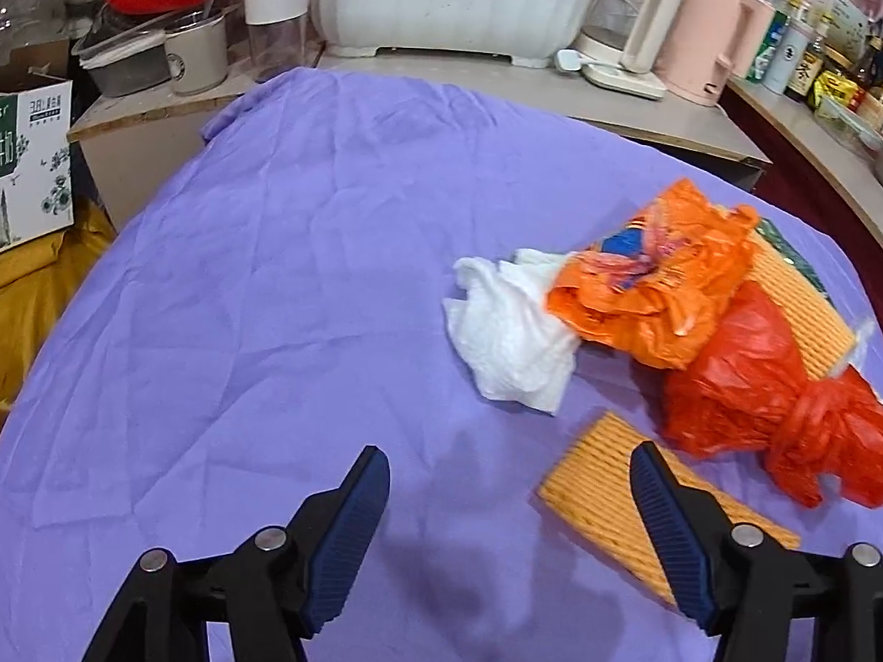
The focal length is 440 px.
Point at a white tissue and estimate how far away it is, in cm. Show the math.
Pixel: (513, 334)
Edge pixels: (450, 343), (569, 327)
Size in pixels = √((569 − 450)² + (343 − 327)²) = 120 px
True size ≈ 5.7 cm
Distance = focal length × true size / size in pixels = 440 × 5.7 / 120 = 20.9 cm
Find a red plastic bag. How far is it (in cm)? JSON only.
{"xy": [778, 412], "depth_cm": 19.1}
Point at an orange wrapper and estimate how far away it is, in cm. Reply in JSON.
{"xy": [656, 291], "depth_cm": 18.7}
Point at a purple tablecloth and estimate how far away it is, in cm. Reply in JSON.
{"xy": [256, 327], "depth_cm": 20.1}
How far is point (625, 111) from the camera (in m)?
0.540
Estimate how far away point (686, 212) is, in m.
0.254
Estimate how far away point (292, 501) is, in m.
0.161
